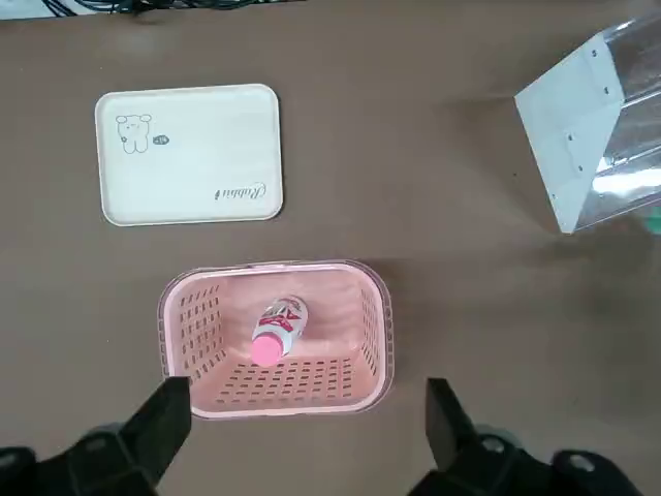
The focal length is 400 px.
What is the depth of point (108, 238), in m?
0.682
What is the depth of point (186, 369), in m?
0.547
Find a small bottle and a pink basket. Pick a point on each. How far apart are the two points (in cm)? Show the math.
Small bottle: pixel (281, 324), depth: about 51.8 cm
Pink basket: pixel (338, 369), depth: about 62.8 cm
Offset across the image: about 11.7 cm
Depth offset = 62.8 - 51.8 = 11.0 cm
Distance = sqrt(offset across the image^2 + depth offset^2) = sqrt(11.7^2 + 11.0^2) = 16.1 cm
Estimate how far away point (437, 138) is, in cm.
65.7
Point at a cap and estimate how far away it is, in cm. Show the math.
Pixel: (266, 345)
Edges: (267, 334), (267, 366)
Size in pixels = 366 - 334 = 32 px
Real size: about 3.8 cm
Depth = focal length * real size / size in pixels = 400 * 3.8 / 32 = 47.5 cm
